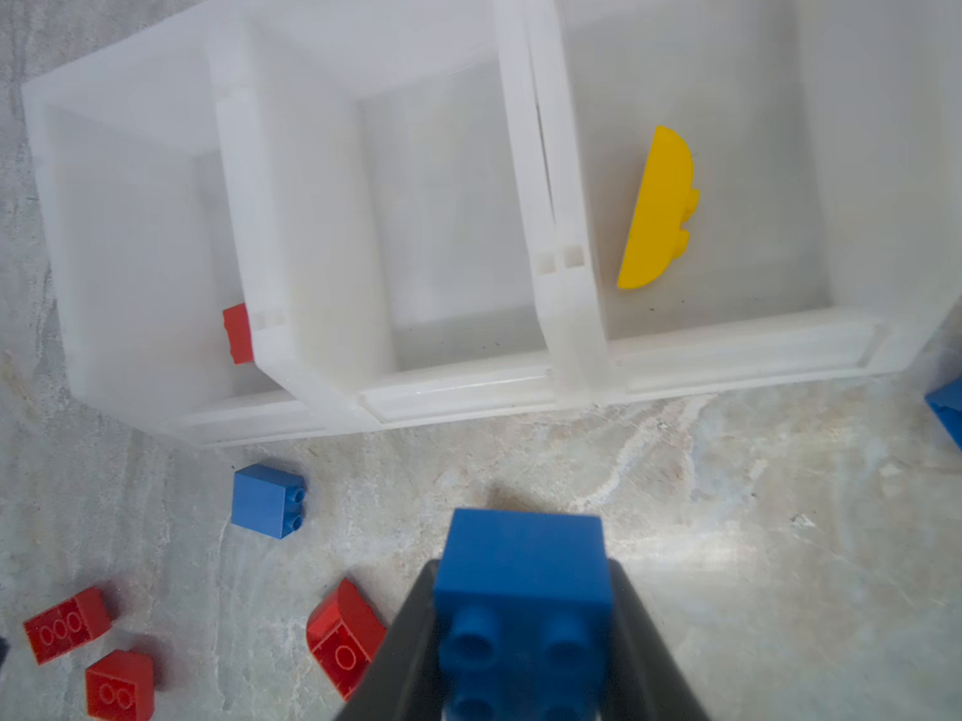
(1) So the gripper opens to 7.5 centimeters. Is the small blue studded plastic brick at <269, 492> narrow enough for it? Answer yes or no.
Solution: yes
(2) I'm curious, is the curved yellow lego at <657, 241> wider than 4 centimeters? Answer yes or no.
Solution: no
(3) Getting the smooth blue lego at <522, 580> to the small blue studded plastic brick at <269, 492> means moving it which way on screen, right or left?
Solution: left
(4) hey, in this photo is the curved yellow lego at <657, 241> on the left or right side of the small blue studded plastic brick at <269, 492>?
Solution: right
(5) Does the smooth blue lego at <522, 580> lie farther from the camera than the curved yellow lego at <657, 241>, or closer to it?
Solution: closer
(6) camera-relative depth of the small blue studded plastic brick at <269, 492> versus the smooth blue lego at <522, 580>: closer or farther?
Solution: farther
